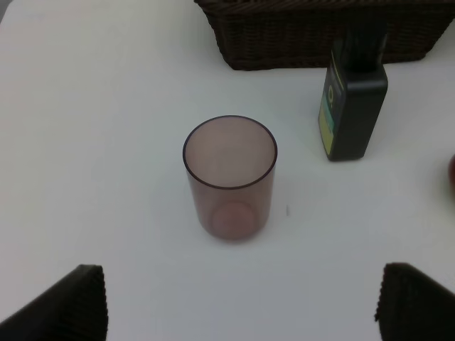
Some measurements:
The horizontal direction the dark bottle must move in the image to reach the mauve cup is left.
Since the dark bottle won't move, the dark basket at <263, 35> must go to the right in the image to meet it.
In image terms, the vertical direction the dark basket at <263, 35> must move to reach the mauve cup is down.
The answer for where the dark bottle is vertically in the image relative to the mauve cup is up.
